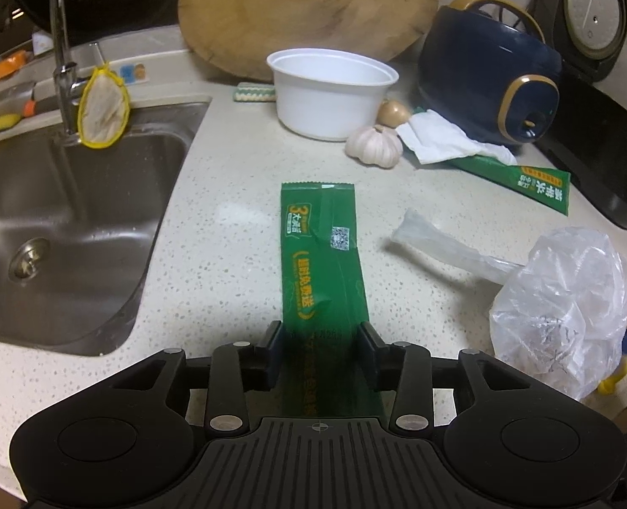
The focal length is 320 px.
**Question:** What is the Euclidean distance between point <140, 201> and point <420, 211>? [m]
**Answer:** roughly 0.406 m

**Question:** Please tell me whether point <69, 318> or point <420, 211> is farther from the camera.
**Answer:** point <69, 318>

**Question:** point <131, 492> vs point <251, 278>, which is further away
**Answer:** point <251, 278>

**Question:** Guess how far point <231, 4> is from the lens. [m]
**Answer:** roughly 0.344 m

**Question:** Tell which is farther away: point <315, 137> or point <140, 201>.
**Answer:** point <140, 201>

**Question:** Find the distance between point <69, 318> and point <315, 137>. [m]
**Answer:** roughly 0.444 m

